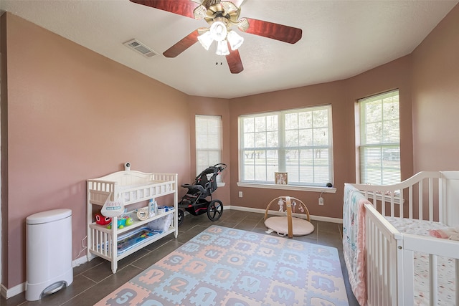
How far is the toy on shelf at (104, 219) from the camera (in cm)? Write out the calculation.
Opposite edges: (95, 215), (111, 221)
Physical span ≈ 20.3 cm
Apparent span = √((111 − 95)² + (221 − 215)²) = 17 px
Focal length ≈ 170 px
Distance = focal length × physical span ÷ apparent span = 170 × 20.3 ÷ 17 = 203.0 cm
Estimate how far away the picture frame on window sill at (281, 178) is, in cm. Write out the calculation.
Opposite edges: (274, 178), (288, 178)
Physical span ≈ 26.9 cm
Apparent span = 288 − 274 = 14 px
Distance = focal length × physical span ÷ apparent span = 170 × 26.9 ÷ 14 = 326.6 cm
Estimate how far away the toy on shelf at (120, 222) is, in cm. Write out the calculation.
Opposite edges: (107, 228), (132, 218)
Physical span ≈ 31.4 cm
Apparent span = √((132 − 107)² + (228 − 218)²) = 27 px
Distance = focal length × physical span ÷ apparent span = 170 × 31.4 ÷ 27 = 197.7 cm
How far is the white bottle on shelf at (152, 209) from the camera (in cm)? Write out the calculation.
Opposite edges: (152, 198), (152, 217)
Physical span ≈ 24.5 cm
Apparent span = 217 − 198 = 19 px
Distance = focal length × physical span ÷ apparent span = 170 × 24.5 ÷ 19 = 219.2 cm
